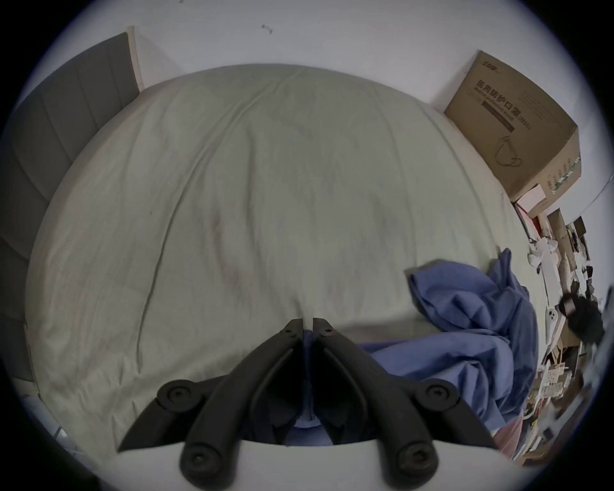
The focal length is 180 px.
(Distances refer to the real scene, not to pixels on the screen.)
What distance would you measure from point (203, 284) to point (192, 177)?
0.416 feet

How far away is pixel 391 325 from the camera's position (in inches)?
5.65

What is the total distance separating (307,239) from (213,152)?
170 millimetres

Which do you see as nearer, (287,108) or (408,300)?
(408,300)

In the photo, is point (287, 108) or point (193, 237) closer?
point (193, 237)

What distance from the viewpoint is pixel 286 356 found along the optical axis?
73 millimetres

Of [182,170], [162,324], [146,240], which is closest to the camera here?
[162,324]

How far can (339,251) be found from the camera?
0.541 feet

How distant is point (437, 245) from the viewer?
0.189 m

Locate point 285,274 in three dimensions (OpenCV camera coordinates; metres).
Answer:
(-0.018, 0.023, 0.149)

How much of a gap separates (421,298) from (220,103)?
453mm

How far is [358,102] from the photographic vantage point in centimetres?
33.9

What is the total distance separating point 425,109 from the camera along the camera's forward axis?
49.5 centimetres

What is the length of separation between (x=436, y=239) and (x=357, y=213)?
114mm

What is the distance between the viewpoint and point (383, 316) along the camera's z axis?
0.146m

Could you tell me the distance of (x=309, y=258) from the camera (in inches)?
6.21

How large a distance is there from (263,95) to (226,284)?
1.241ft

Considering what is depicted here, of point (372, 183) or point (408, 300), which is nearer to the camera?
point (408, 300)

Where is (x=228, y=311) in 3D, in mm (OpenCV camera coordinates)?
(-62, 51, 129)

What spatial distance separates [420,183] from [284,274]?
0.793 feet

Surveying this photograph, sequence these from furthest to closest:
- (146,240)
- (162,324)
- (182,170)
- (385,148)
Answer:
(385,148), (182,170), (146,240), (162,324)

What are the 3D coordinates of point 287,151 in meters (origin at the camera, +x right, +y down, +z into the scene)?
(-0.026, -0.122, 0.211)

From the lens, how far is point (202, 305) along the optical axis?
0.127 metres
